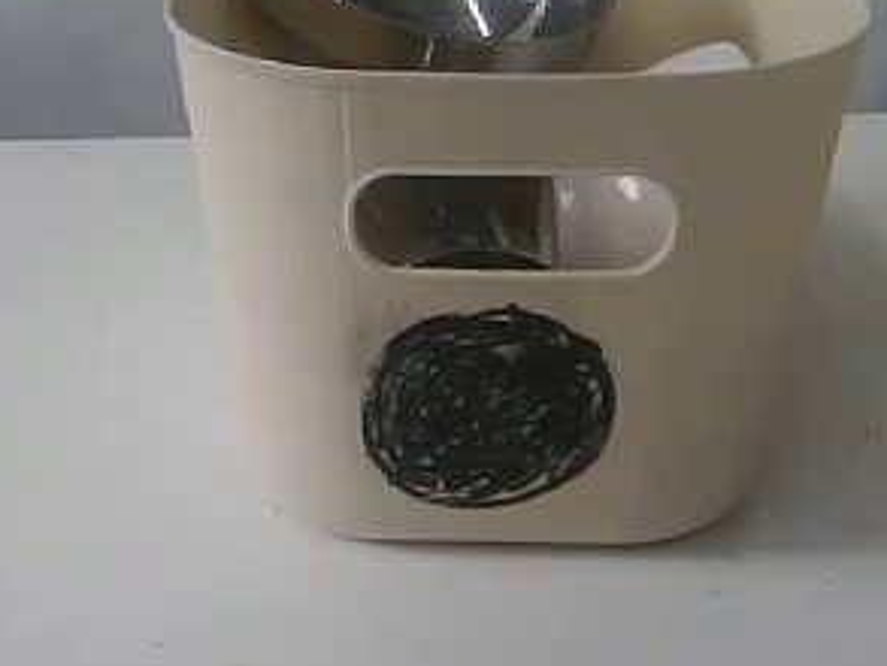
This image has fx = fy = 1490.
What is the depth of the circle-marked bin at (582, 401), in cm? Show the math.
Actual span: about 14.7 cm
Opposite edges: (207, 204), (818, 204)
Apparent span = 818 - 207 = 611 px
Distance = focal length * actual span / apparent span = 1490 * 14.7 / 611 = 35.8 cm
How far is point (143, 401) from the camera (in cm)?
50.0
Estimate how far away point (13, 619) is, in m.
0.404
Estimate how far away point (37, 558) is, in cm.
42.6
